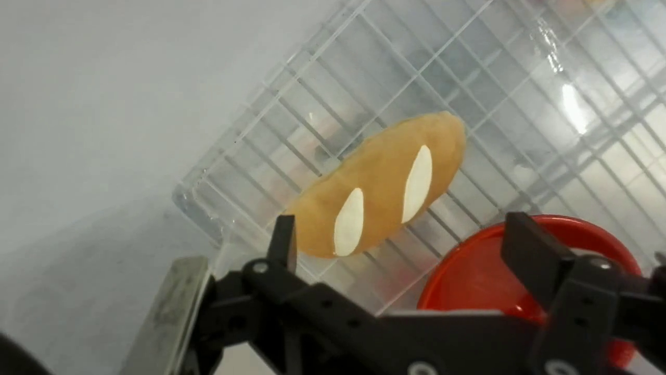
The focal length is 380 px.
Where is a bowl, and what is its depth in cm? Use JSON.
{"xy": [476, 276], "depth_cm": 29.6}
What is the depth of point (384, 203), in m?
0.243
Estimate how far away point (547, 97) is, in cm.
28.6
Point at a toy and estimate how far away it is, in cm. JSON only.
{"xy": [383, 187], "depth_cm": 24.0}
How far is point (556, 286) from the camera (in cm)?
12.6
